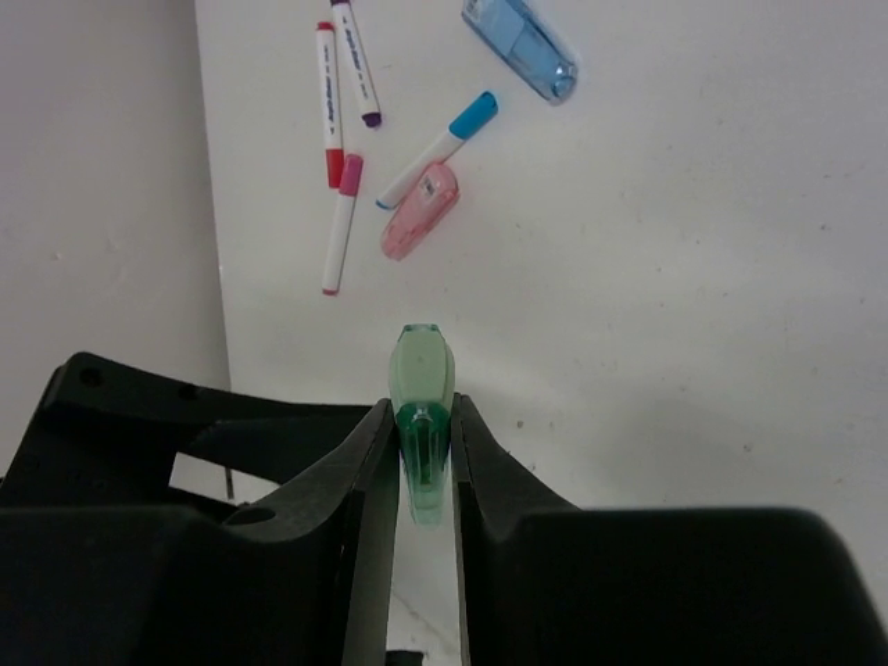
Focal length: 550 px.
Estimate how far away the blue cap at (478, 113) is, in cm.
31.6
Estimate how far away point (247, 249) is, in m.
0.611
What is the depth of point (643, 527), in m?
0.032
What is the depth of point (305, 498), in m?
0.081
